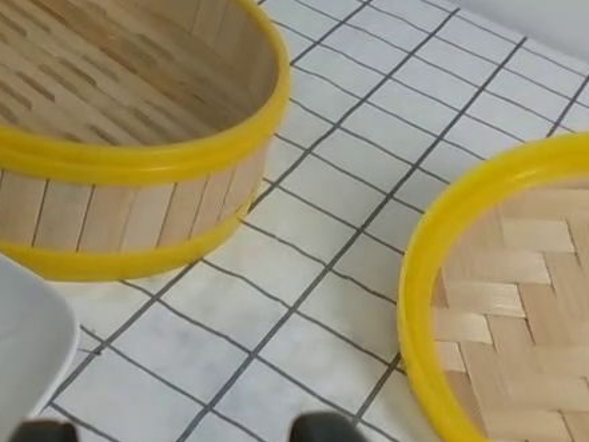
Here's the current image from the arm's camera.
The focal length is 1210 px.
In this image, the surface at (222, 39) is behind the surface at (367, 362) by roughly 10 cm.
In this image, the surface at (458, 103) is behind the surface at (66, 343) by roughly 29 cm.
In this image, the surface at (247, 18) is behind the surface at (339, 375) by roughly 10 cm.
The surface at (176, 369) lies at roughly 47 cm from the camera.
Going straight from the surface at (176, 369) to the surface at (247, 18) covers 21 cm.
